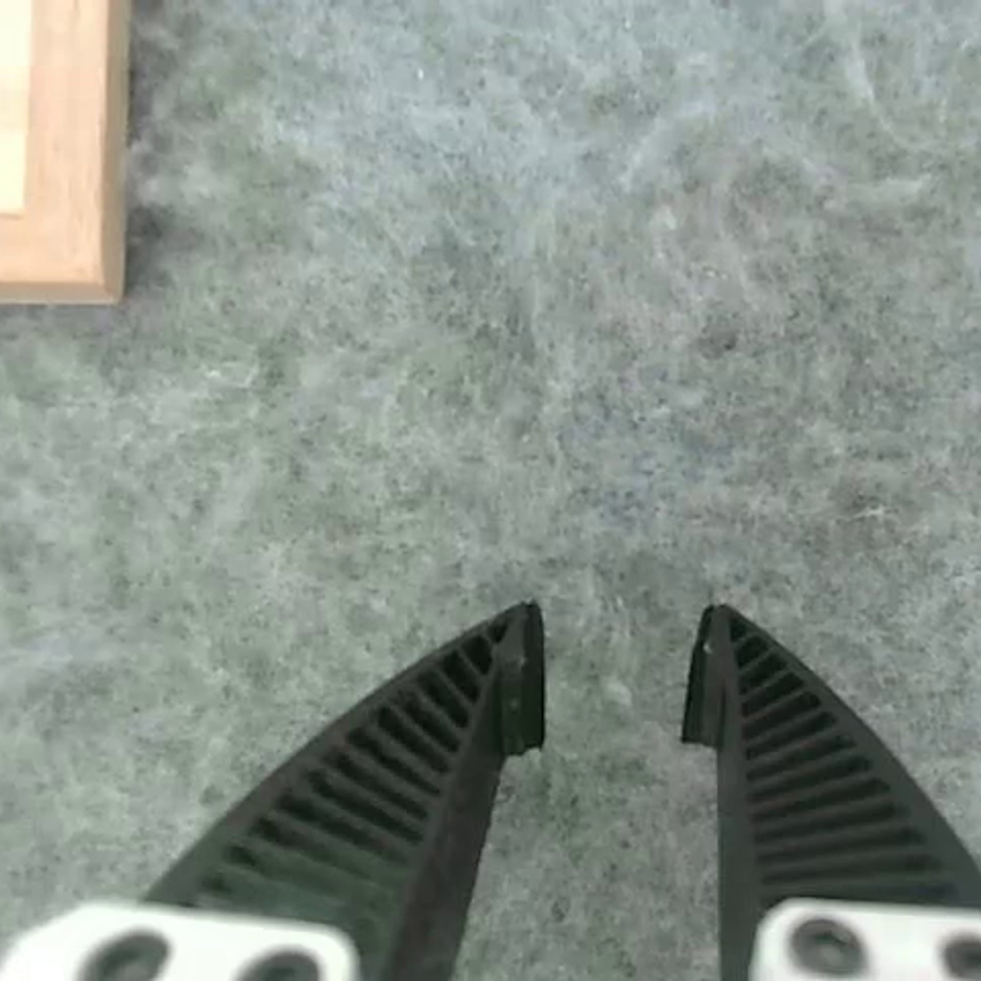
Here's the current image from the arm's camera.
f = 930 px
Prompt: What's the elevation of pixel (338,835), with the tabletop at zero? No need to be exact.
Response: 50 millimeters.

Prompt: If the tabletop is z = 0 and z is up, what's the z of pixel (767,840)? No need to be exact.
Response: 54 millimeters.

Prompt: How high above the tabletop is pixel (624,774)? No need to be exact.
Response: 0 millimeters.

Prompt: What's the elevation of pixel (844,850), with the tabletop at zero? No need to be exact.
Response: 56 millimeters.

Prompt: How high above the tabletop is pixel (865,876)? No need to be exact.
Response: 60 millimeters.

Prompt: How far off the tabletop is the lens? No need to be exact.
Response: 142 millimeters.

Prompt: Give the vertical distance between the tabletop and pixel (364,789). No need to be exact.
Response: 46 millimeters.

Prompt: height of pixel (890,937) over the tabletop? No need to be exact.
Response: 70 millimeters.

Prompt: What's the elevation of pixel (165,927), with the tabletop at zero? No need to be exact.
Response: 64 millimeters.

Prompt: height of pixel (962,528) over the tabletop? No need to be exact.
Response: 0 millimeters.

